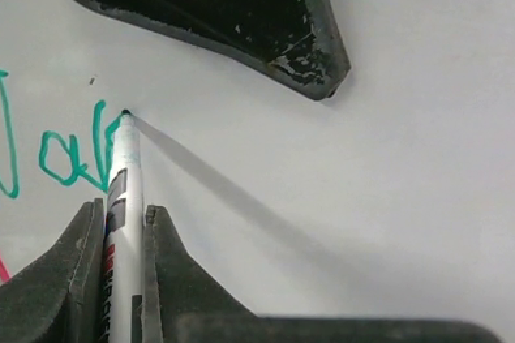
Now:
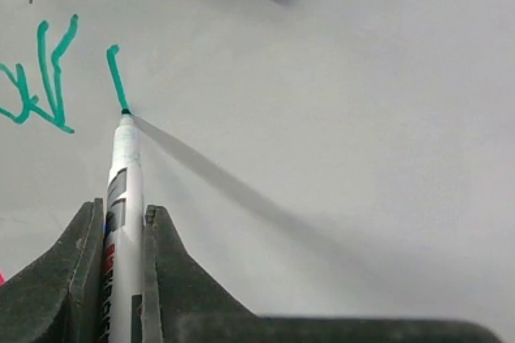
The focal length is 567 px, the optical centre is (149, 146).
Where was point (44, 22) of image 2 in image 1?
[102, 102]
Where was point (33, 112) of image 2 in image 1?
[81, 177]
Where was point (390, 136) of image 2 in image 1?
[422, 226]
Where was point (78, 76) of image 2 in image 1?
hidden
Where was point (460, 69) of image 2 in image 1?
[492, 175]
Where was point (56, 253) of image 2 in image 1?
on the gripper
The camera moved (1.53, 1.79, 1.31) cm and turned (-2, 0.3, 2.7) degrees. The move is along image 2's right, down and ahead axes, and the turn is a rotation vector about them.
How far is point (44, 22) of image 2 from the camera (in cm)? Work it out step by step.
Match in image 1: (102, 102)
Lens distortion: small
With the camera's turn undone = (102, 102) rotated by (2, -0.3, -2.7) degrees = (96, 84)
Parallax in y = 84 − 22 = 62 px
Pixels from centre = 84 − 146 = -62 px
Depth = (focal length × move down − pixels from centre × move ahead) / parallax = (567 × 1.79 − (-62) × 1.31) / 62 = (1014.93 − (-81.22)) / 62 = 1096.15 / 62 = 17.7 cm
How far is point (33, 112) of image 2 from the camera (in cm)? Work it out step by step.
Match in image 1: (81, 177)
Lens distortion: small
With the camera's turn undone = (81, 177) rotated by (2, -0.3, -2.7) degrees = (79, 160)
Parallax in y = 160 − 112 = 48 px
Pixels from centre = 160 − 146 = 14 px
Depth = (focal length × move down − pixels from centre × move ahead) / parallax = (567 × 1.79 − 14 × 1.31) / 48 = (1014.93 − 18.34) / 48 = 996.59 / 48 = 20.8 cm
